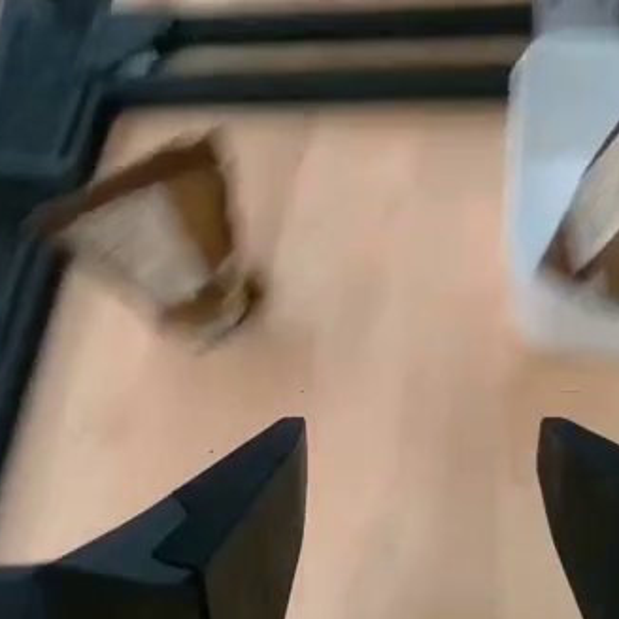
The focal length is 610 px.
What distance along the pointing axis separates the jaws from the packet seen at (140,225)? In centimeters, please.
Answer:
16.0 cm
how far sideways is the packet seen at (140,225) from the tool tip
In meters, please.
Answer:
Left 0.106 m
